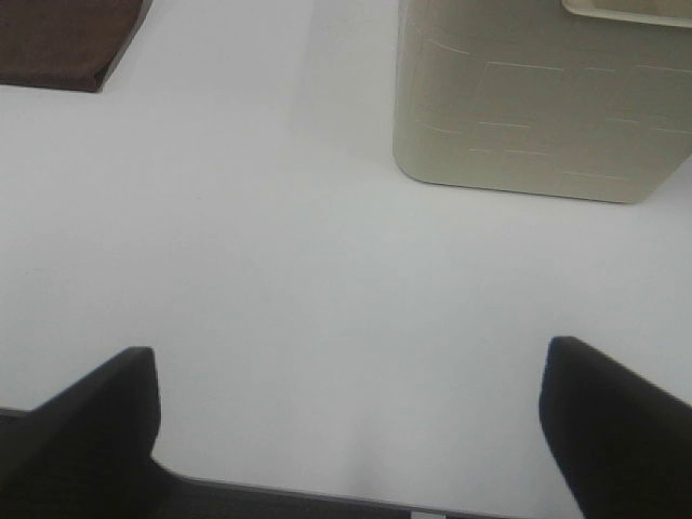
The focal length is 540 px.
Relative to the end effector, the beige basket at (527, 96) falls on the right.
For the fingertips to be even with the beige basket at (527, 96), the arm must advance 24.2 centimeters.
